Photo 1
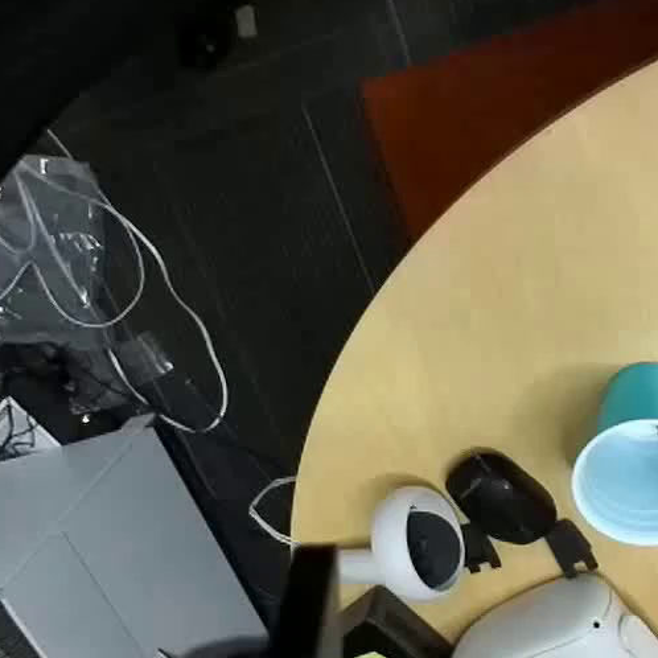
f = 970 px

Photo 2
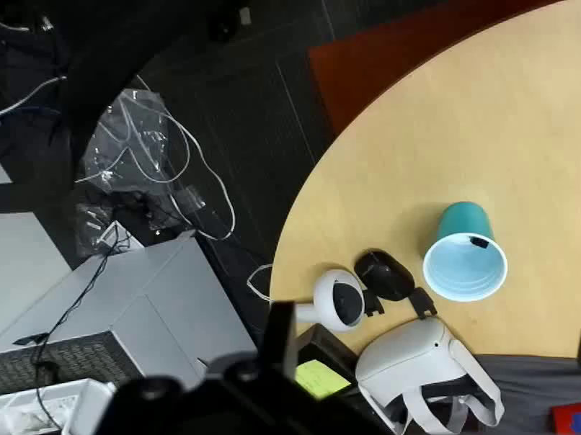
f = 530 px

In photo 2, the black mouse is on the right.
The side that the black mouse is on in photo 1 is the right.
